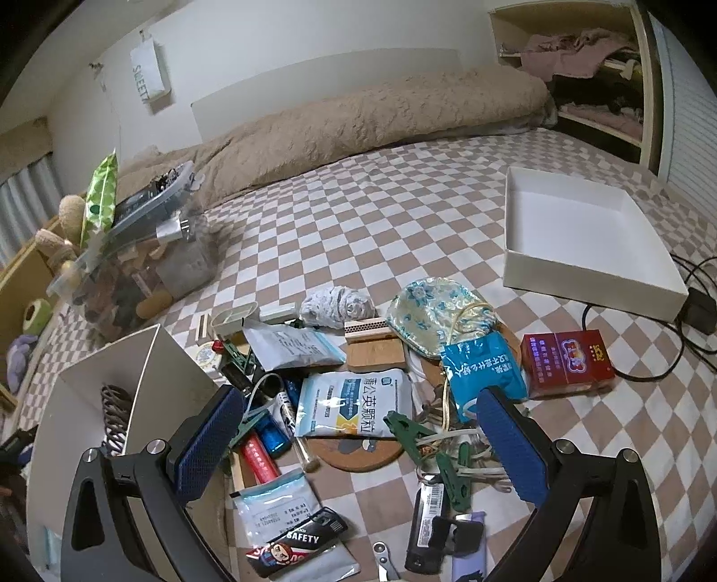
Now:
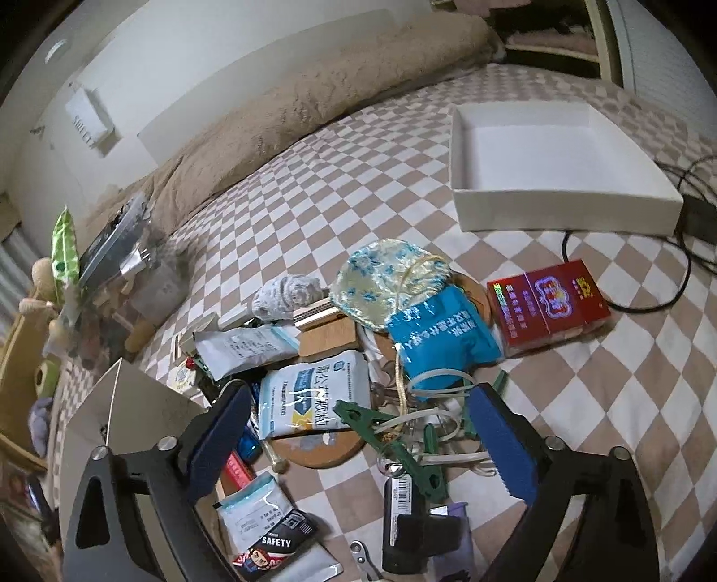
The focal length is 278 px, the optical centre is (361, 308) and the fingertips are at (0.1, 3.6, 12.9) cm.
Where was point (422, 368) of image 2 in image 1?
[469, 395]
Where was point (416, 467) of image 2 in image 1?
[453, 476]
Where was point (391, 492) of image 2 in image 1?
[423, 498]
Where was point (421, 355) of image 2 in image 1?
[468, 384]
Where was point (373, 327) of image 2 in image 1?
[425, 352]
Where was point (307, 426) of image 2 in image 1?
[352, 431]
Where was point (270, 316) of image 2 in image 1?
[317, 321]
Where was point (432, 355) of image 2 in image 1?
[477, 386]
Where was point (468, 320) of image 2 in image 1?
[507, 362]
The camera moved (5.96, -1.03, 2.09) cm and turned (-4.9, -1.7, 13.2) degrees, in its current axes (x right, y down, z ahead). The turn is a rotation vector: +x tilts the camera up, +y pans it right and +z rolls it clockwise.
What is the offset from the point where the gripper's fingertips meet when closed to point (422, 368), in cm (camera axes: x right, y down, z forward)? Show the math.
In image 1: (469, 395)
Lens distortion: too large to triangulate
Estimated depth ≈ 17.8 cm
Right of the camera ≈ 4.1 cm
Down from the camera ≈ 4.0 cm
Offset = (right, down, depth) - fingertips = (4.1, 4.0, 17.8) - (0.1, 3.6, 12.9) = (4.0, 0.4, 4.9) cm
Between the fingers? no
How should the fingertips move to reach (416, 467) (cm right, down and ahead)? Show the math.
In image 1: (453, 476)
Lens distortion: too large to triangulate
Estimated depth ≈ 14.5 cm
Right of the camera ≈ 3.3 cm
Down from the camera ≈ 9.6 cm
Offset = (right, down, depth) - fingertips = (3.3, 9.6, 14.5) - (0.1, 3.6, 12.9) = (3.2, 6.0, 1.6) cm
Between the fingers? no
